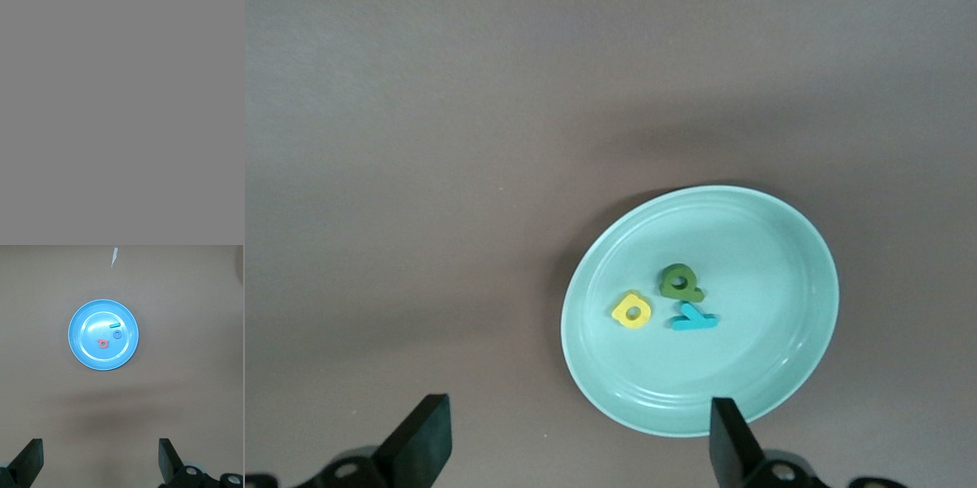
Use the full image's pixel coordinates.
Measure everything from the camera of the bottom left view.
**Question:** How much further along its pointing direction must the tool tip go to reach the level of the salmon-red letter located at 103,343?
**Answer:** 41.8 cm.

